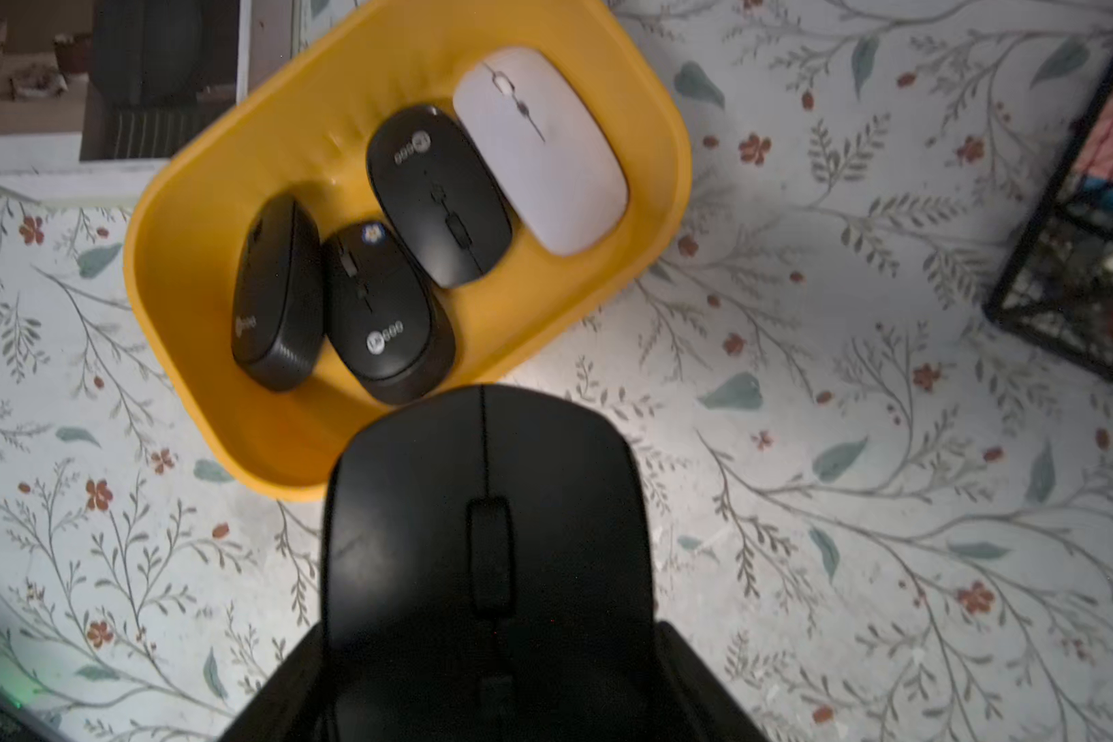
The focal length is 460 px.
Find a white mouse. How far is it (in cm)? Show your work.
Pixel: (529, 124)
Edge pixels: (485, 59), (602, 237)
Size in the image = sqrt((602 - 485)^2 + (237 - 59)^2) = 213 px
True size ≈ 10.7 cm
Depth = focal length * true size / size in the image = 460 * 10.7 / 213 = 23.1 cm
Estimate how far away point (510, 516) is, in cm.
7.6
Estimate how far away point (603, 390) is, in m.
0.255
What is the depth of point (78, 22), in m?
0.248
